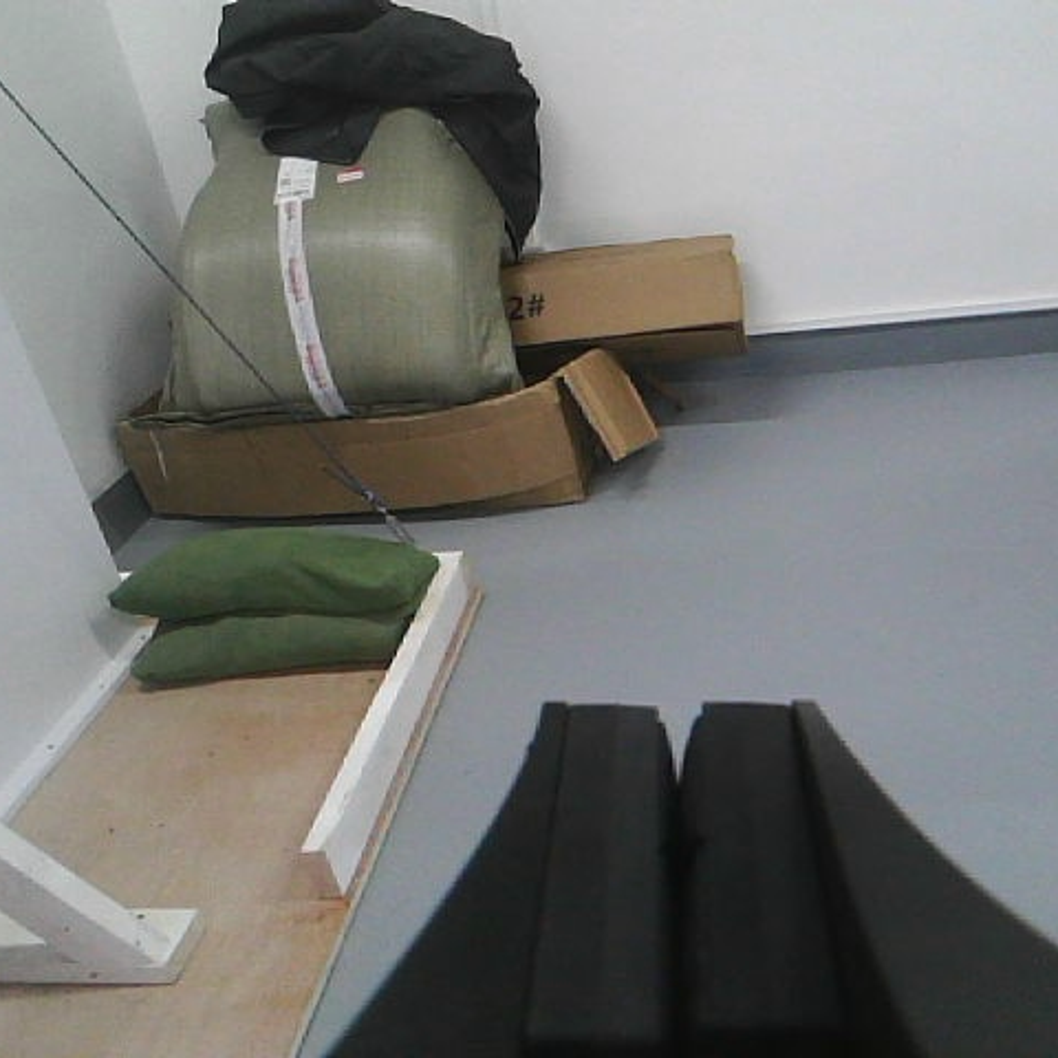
Prompt: width check, the green sack at (234, 571) vs 0.057 metres: is it wider
Reply YES or NO.
Response: YES

Prompt: How far into the scene is the green sack at (234, 571), counting from the camera in meters?
Response: 1.65 metres

Prompt: What size is the green sack at (234, 571) along its longest edge in meters?
Response: 0.47 metres

